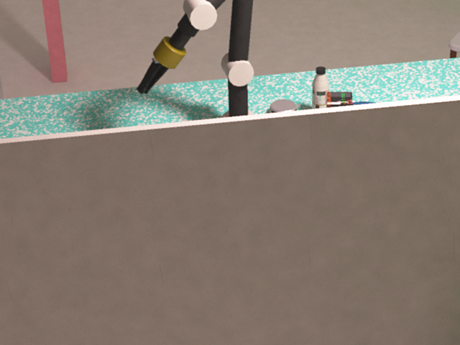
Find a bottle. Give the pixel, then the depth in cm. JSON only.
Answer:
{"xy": [320, 89], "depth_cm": 337.8}

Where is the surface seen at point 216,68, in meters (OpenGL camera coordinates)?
(-0.068, 0.531, -5.732)

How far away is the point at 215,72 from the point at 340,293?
9.939 ft

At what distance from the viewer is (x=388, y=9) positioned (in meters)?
6.29

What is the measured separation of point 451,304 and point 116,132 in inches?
39.53

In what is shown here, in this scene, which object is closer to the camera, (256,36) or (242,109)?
(242,109)

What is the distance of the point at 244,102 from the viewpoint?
10.976ft

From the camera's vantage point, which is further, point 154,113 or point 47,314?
point 154,113

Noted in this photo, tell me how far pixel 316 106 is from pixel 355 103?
0.472 feet

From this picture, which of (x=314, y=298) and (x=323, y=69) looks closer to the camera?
(x=314, y=298)

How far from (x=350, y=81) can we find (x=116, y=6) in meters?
3.06

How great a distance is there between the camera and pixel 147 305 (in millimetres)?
2727

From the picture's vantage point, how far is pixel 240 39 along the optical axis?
3.23 meters

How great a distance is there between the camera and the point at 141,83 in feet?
10.62

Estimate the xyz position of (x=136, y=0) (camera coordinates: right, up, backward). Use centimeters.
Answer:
(-54.0, 99.9, -649.9)

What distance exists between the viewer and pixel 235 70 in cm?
326.2

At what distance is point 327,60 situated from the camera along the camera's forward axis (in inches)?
227.50

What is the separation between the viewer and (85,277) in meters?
2.66
